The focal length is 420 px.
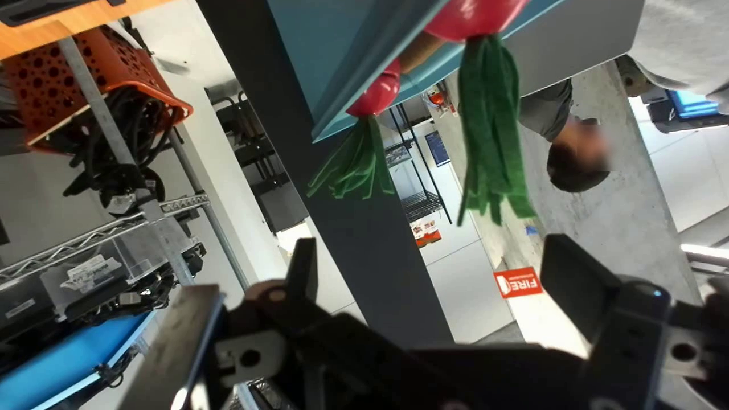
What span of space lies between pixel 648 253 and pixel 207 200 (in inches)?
86.09

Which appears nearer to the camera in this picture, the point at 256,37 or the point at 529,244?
the point at 256,37

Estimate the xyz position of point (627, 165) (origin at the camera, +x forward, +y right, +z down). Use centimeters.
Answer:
(208.4, 131.7, -19.6)

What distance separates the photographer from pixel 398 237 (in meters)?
0.36

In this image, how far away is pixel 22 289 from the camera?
852mm

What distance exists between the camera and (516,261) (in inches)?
92.83

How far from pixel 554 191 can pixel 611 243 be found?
446 millimetres

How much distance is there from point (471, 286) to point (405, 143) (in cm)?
161.3

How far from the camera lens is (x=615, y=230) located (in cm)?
211.1

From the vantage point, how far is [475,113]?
142 mm

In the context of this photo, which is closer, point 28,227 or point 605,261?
point 28,227

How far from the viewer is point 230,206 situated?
6.243 feet

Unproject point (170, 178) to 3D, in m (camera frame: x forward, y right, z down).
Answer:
(1.511, -0.699, -0.095)

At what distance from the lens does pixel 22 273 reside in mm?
817

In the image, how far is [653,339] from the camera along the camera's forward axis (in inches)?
3.33

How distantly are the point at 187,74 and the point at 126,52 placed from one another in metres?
1.29

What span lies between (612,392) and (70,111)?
1.09 m

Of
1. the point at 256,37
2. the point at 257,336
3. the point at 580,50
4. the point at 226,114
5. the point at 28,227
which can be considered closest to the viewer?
the point at 257,336

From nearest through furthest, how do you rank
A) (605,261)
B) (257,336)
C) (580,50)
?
(257,336) < (580,50) < (605,261)

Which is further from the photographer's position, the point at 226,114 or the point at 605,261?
the point at 226,114

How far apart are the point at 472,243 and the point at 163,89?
354.9 centimetres

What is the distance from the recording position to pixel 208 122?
2.18 m

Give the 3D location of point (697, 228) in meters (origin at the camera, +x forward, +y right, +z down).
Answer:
(4.763, 3.813, 0.267)
